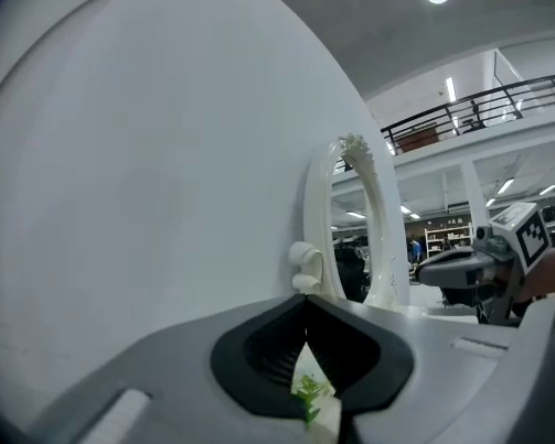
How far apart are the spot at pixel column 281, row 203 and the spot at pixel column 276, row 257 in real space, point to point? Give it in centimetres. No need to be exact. 12 centimetres
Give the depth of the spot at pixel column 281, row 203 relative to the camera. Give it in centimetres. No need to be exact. 39 centimetres
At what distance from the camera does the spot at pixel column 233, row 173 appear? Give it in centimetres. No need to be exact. 32 centimetres
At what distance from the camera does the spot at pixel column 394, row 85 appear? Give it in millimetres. 2728 millimetres
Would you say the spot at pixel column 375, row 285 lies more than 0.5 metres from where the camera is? Yes
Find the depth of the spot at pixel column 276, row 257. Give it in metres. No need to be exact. 0.36 metres
